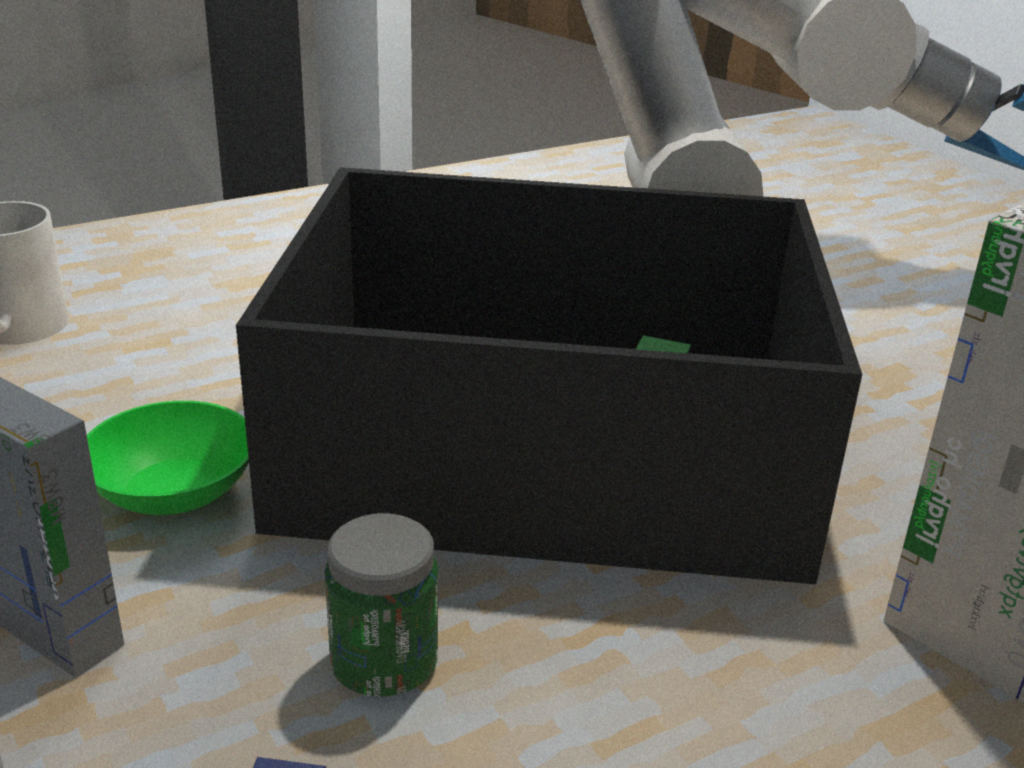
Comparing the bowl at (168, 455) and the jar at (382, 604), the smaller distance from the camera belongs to the jar.
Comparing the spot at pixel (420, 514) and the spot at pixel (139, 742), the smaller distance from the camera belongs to the spot at pixel (139, 742).
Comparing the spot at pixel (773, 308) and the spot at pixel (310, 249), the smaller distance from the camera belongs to the spot at pixel (310, 249).
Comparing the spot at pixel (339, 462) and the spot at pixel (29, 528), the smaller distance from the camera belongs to the spot at pixel (29, 528).
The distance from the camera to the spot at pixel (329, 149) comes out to 2.217 m.
